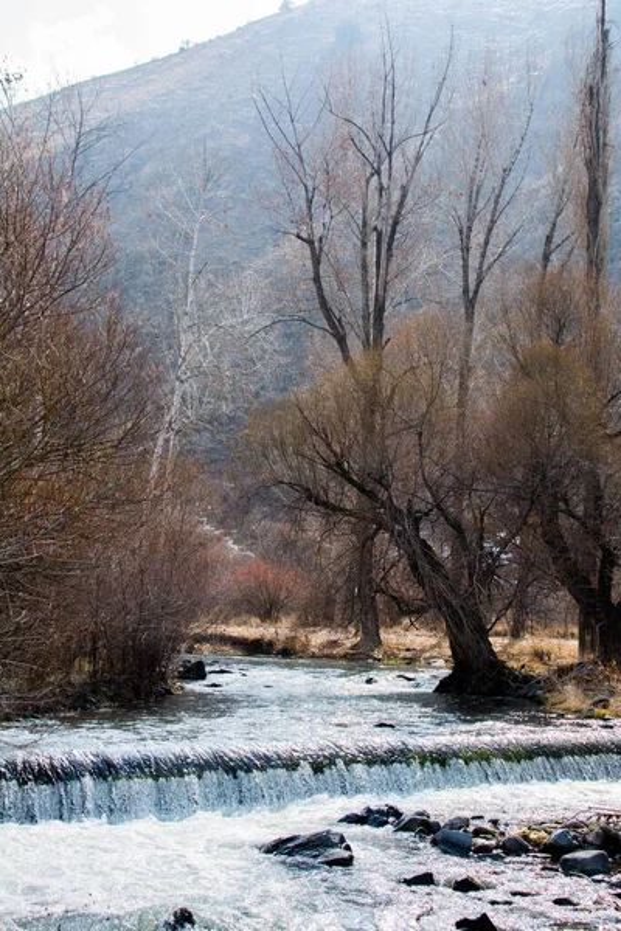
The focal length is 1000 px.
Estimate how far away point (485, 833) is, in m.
8.570
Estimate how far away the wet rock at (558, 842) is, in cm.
810.2
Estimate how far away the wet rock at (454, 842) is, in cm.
817.2
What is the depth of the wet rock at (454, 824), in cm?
868.4
